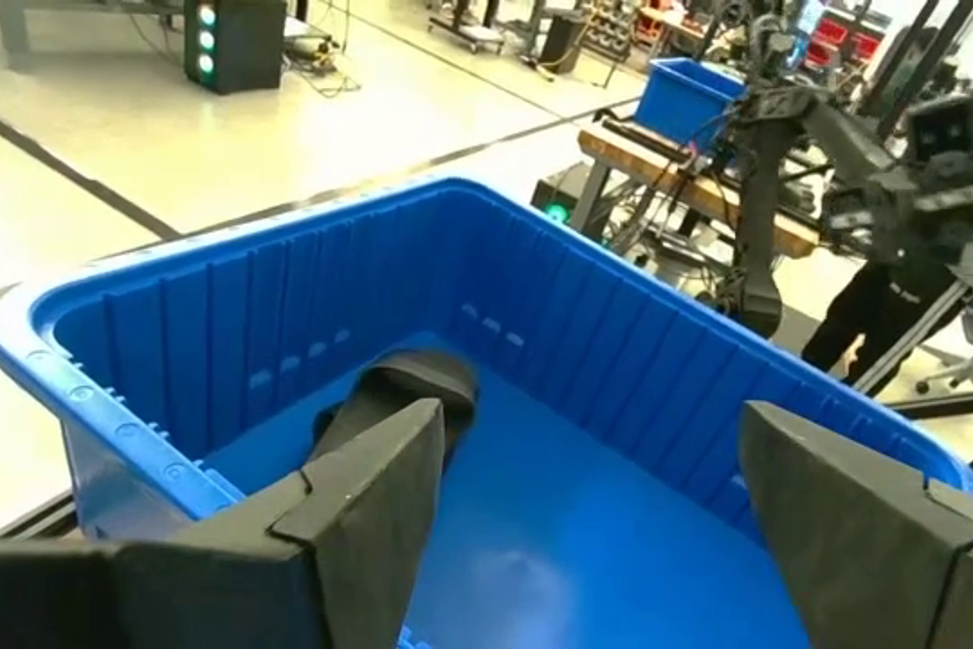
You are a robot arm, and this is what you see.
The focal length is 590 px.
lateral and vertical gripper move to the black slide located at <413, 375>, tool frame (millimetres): 128 left, then 150 down
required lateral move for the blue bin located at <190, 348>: left
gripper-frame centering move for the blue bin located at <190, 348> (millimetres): 269 left, then 98 down
